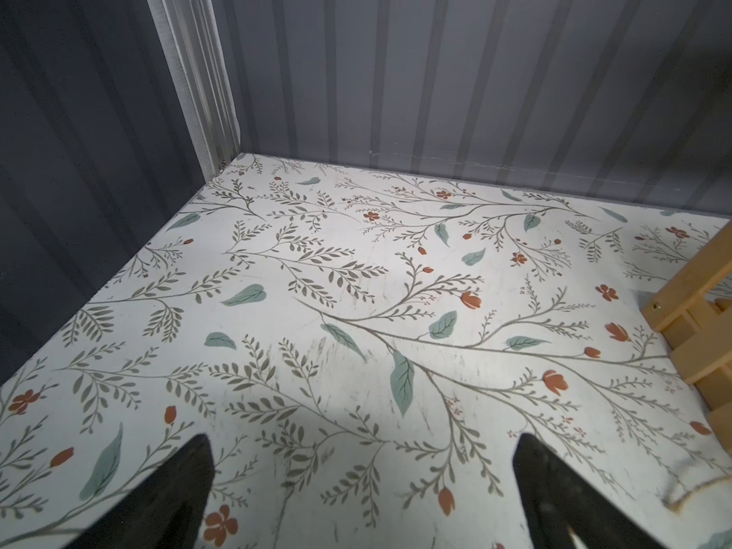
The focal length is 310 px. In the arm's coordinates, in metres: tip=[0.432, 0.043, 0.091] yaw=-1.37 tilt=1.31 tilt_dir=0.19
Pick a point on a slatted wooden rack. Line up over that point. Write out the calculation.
Slatted wooden rack: at (723, 359)
Where the gripper would land: (354, 514)
Gap right in the image ≈ 0.213 m
Gap up in the image ≈ 0.065 m
Image right, in the arm's axes = (cos(yaw), sin(yaw)) = (cos(-1.37), sin(-1.37)) = (0.199, -0.980)
Image up, in the arm's axes = (-sin(yaw), cos(yaw)) = (0.980, 0.199)
Move = gap right * image right + gap up * image up = 0.213 * (0.199, -0.980) + 0.065 * (0.980, 0.199) = (0.106, -0.196) m
New position = tip + move = (0.432, 0.043) + (0.106, -0.196) = (0.538, -0.153) m
Distance to move = sqrt(0.106^2 + (-0.196)^2) = 0.223 m
Lined up before the move (within 0.02 m)? 0.223 >= 0.02, so no
